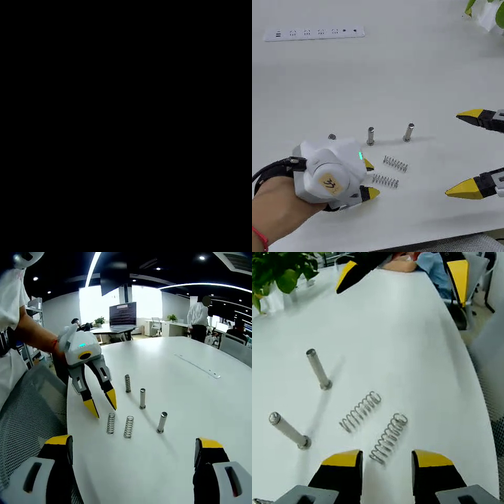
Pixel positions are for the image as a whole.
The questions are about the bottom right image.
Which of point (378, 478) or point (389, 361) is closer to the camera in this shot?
point (378, 478)

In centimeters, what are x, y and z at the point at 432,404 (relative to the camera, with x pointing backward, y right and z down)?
(-16.9, 6.1, 3.0)

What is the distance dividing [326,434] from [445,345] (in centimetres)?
21.7

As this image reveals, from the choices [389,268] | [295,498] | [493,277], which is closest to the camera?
[295,498]

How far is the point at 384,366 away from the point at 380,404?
60 millimetres

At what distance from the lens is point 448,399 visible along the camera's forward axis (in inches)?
6.77

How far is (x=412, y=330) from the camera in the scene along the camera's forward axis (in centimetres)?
27.7

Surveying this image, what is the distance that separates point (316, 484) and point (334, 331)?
0.282 m

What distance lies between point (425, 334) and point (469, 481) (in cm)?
23.3

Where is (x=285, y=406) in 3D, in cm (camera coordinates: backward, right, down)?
(-18.5, -12.4, 3.7)

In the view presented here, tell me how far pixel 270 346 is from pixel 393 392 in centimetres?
30.0

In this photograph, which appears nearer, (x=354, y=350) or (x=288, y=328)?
(x=354, y=350)

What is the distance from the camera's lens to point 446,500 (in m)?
0.050

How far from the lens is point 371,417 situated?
167mm

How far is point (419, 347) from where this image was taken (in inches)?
9.46

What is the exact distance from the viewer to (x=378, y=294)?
1.428ft

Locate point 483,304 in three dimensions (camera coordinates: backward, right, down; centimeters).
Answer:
(-245.5, 211.4, -152.2)

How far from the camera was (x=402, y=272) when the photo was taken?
68.8cm

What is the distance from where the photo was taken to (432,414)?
0.529 feet

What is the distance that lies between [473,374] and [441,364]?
0.163 feet

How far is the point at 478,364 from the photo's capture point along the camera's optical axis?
0.214 metres

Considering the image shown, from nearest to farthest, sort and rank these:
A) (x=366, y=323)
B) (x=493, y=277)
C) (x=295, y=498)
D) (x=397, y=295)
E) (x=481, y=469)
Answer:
1. (x=295, y=498)
2. (x=481, y=469)
3. (x=366, y=323)
4. (x=397, y=295)
5. (x=493, y=277)

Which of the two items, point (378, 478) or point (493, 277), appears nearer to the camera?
point (378, 478)
